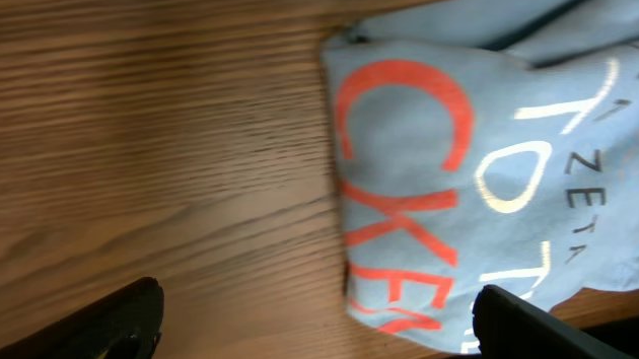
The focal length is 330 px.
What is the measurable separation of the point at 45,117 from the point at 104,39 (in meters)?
0.043

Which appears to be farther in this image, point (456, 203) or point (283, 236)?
point (283, 236)

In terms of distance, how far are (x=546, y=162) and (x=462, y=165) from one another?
0.043 metres

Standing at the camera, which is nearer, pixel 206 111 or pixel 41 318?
pixel 206 111

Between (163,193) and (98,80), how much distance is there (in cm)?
5.6

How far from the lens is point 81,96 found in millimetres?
130

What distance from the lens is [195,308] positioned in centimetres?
20.4

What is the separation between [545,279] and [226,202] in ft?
0.526

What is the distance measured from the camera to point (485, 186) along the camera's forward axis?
13.9cm

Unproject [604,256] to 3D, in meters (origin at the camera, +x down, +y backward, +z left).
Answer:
(0.041, -0.173, -0.152)

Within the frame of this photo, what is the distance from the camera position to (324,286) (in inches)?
8.29

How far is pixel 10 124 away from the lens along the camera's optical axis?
0.132m

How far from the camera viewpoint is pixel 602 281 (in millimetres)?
230

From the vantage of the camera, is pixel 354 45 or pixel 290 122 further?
pixel 290 122

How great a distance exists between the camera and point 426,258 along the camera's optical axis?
0.150 metres

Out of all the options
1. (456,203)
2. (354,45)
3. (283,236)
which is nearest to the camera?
(354,45)

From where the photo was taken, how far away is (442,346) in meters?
0.190

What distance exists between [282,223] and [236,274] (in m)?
0.046

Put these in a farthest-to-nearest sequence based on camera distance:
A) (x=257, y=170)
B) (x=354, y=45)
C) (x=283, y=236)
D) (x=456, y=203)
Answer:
(x=283, y=236) > (x=257, y=170) > (x=456, y=203) > (x=354, y=45)

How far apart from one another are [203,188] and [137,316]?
83 mm

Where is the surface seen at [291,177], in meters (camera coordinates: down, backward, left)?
(-0.001, -0.164, 0.014)

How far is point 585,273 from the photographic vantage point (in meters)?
0.175

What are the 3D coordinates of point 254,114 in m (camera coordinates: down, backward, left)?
(-0.028, -0.144, 0.028)
